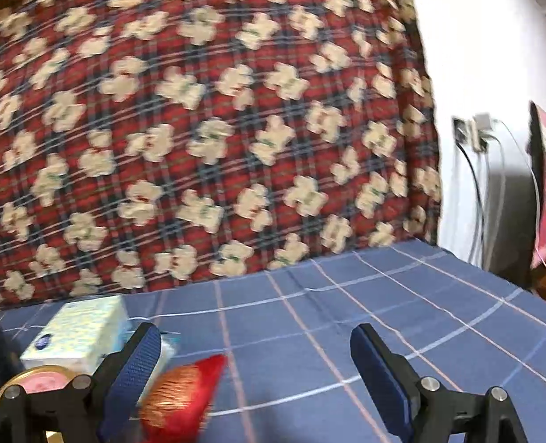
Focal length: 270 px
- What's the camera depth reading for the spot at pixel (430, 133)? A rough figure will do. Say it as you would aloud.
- five hundred three millimetres
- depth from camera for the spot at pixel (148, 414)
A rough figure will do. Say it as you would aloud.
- one hundred forty-six millimetres
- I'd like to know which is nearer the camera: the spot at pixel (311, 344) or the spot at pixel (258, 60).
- the spot at pixel (311, 344)
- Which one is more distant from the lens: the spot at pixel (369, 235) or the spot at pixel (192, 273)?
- the spot at pixel (369, 235)
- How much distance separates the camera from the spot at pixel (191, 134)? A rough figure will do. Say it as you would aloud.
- four hundred three millimetres
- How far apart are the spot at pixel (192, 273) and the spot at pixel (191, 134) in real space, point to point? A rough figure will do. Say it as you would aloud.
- two hundred thirty-seven millimetres
